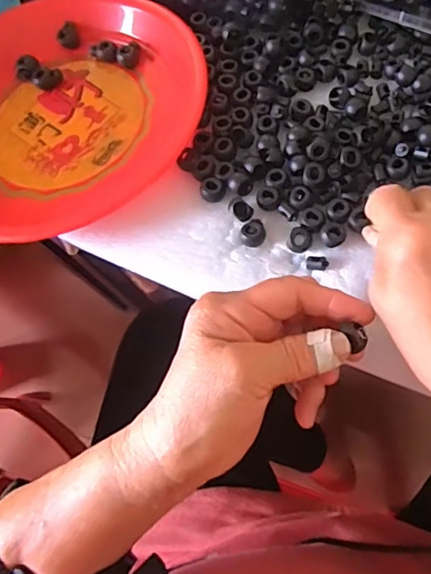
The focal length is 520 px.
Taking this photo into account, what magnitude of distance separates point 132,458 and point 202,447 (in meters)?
0.038

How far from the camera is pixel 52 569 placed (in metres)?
0.293

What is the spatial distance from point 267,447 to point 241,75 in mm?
581

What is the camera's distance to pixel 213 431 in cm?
26.1

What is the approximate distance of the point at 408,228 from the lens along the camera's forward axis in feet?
0.787

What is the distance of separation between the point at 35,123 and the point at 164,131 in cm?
11.4

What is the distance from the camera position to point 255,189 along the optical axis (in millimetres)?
365

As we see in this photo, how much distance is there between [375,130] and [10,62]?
312 mm

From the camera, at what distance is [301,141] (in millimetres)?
360

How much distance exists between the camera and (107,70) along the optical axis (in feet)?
1.419

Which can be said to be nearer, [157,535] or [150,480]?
[150,480]

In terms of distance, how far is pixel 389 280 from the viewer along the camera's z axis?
0.249 metres

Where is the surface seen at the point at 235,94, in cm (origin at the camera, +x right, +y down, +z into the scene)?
(1.7, -14.9, 38.7)

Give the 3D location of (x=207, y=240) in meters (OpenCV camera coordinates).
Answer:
(-0.003, -0.035, 0.370)

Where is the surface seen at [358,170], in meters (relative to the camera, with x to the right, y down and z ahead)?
(0.101, -0.084, 0.346)

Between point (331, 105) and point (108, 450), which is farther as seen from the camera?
point (331, 105)

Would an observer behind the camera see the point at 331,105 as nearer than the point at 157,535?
Yes

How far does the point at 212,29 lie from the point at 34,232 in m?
0.212

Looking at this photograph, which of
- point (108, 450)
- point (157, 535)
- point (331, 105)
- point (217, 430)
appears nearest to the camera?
point (217, 430)

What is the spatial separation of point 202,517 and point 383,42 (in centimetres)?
43.1

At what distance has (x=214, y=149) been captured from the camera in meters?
0.380

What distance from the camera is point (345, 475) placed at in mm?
916

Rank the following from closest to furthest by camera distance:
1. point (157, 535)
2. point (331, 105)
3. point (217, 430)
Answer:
point (217, 430) → point (331, 105) → point (157, 535)
